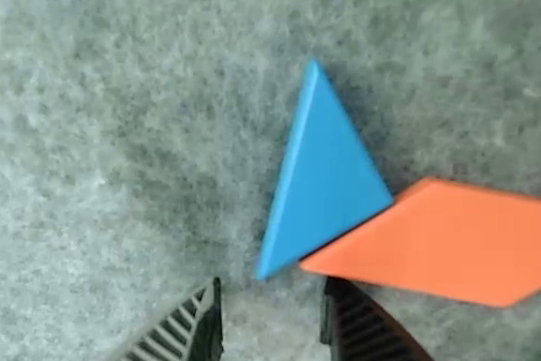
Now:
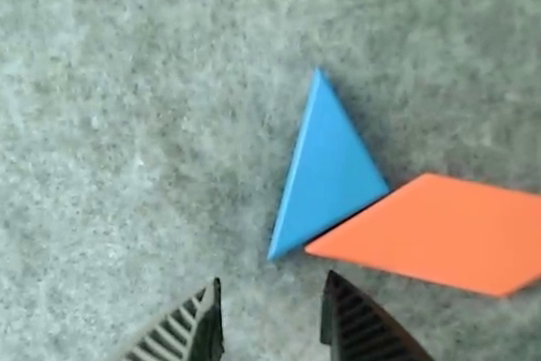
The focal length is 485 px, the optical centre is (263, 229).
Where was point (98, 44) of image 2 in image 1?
[24, 20]
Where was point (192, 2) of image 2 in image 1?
out of view
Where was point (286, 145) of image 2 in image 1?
[274, 144]
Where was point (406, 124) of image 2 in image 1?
[411, 120]
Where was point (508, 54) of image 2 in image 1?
[531, 37]
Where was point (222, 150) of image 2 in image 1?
[197, 151]
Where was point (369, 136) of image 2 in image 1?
[368, 133]
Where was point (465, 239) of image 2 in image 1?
[471, 251]
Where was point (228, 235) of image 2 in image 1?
[209, 246]
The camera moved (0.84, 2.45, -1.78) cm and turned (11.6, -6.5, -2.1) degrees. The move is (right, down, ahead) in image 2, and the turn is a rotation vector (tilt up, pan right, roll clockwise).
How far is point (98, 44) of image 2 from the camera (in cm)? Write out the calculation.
Match in image 1: (24, 20)
Lens distortion: small
Corrected for the turn = (24, 20) rotated by (-11.6, 6.5, 2.1) degrees = (107, 128)
Disparity in y = 128 - 44 = 84 px
Pixels from centre = 128 - 229 = -101 px
Depth = (focal length · move down - pixels from centre · move ahead) / disparity = (485 · 2.45 - (-101) · (-1.78)) / 84 = (1188.25 - 179.78) / 84 = 1008.47 / 84 = 12.0 cm
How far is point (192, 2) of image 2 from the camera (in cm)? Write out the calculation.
Match in image 1: out of view, so can't triangulate
Depth ≈ 11.6 cm
